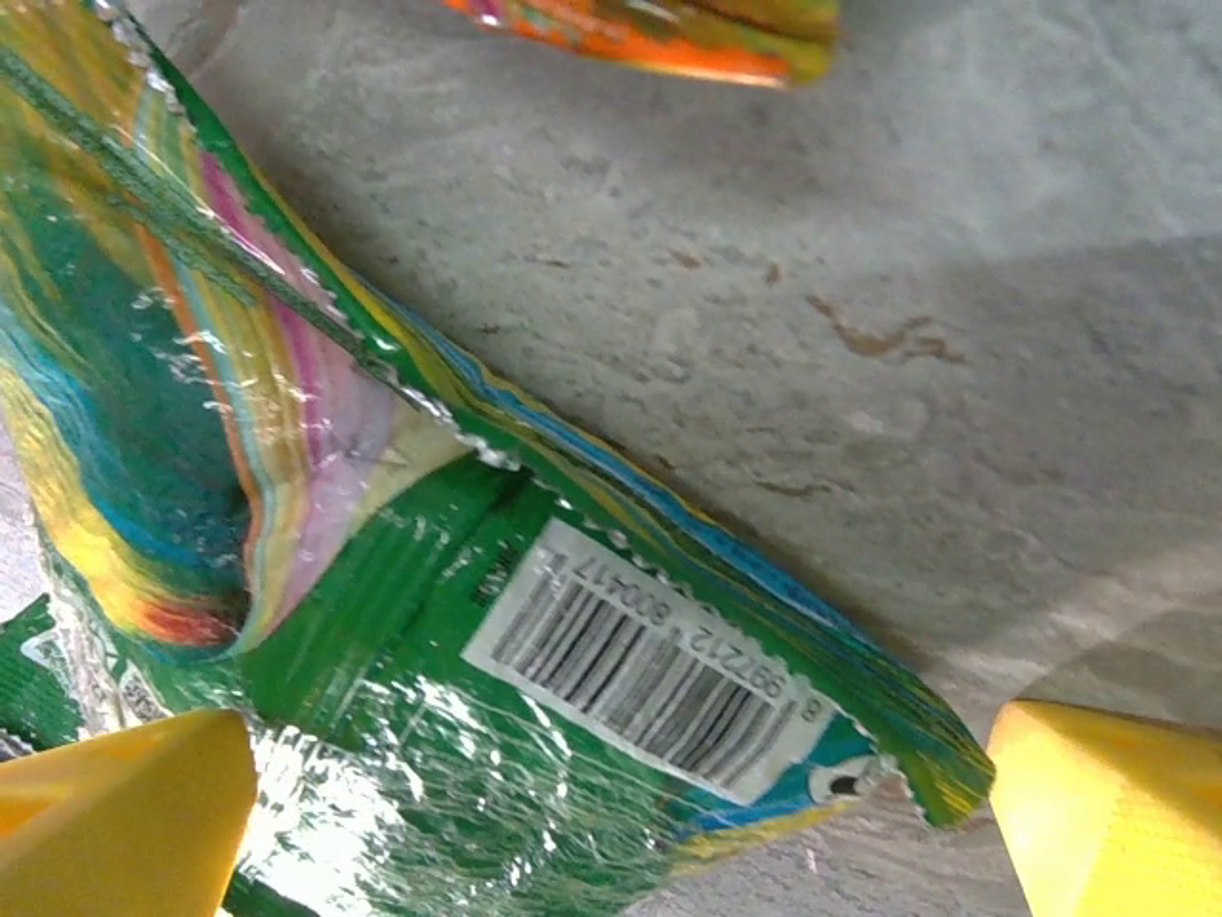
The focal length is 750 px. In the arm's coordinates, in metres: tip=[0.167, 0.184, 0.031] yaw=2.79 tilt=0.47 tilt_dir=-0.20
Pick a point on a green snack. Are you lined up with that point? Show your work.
Green snack: pixel (480, 671)
Spot straight below the gripper: (622, 741)
Offset right in the image: about -0.011 m
Offset up in the image: about 0.018 m
Image right, in the arm's axes = (cos(yaw), sin(yaw)) = (cos(2.79), sin(2.79)) = (-0.939, 0.344)
Image up, in the arm's axes = (-sin(yaw), cos(yaw)) = (-0.344, -0.939)
Move = offset right * image right + offset up * image up = -0.011 * (-0.939, 0.344) + 0.018 * (-0.344, -0.939) = (0.004, -0.021) m
New position = tip + move = (0.167, 0.184) + (0.004, -0.021) = (0.171, 0.163) m
Distance to move = sqrt(0.004^2 + (-0.021)^2) = 0.021 m
Lined up (within 0.02 m)? 0.021 >= 0.02, so no
